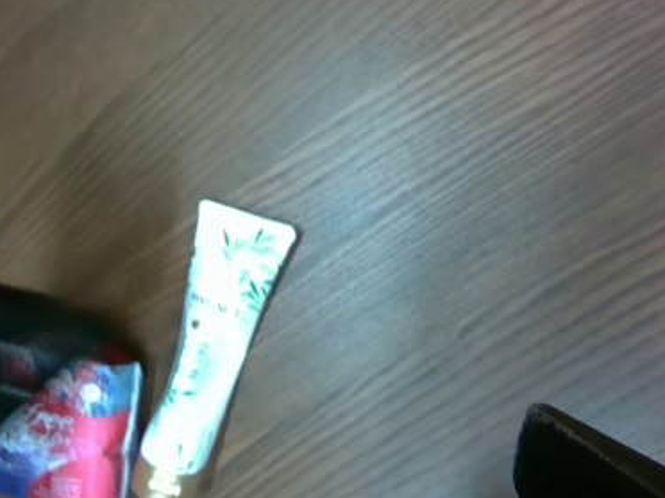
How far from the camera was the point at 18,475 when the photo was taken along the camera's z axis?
399 mm

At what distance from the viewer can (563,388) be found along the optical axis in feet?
1.29

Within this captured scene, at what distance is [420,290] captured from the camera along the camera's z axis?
0.41 meters

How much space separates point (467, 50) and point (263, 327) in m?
0.24

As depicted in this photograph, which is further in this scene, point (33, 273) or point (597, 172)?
point (33, 273)

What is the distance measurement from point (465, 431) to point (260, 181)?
0.22 m

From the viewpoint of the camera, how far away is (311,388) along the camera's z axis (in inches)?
16.53

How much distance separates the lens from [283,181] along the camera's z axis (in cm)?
42.0

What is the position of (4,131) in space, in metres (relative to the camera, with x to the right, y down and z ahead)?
(-0.285, -0.103, 0.462)

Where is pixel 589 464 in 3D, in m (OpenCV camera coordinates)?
(0.033, 0.028, 0.084)

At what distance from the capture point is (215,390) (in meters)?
0.40

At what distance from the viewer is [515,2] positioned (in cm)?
39.2

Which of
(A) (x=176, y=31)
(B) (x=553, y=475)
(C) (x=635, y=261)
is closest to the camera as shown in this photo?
(B) (x=553, y=475)

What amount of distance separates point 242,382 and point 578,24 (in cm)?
32.9

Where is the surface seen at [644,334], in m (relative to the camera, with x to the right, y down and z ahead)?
(0.184, 0.051, 0.385)

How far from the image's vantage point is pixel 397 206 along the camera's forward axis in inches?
16.04

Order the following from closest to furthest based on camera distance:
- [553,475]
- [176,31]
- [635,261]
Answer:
1. [553,475]
2. [635,261]
3. [176,31]

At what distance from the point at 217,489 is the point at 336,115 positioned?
0.29 m

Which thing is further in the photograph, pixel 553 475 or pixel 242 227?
pixel 242 227

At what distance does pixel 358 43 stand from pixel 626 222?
0.672 feet

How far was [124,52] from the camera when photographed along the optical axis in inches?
17.34

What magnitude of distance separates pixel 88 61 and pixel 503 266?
1.158ft
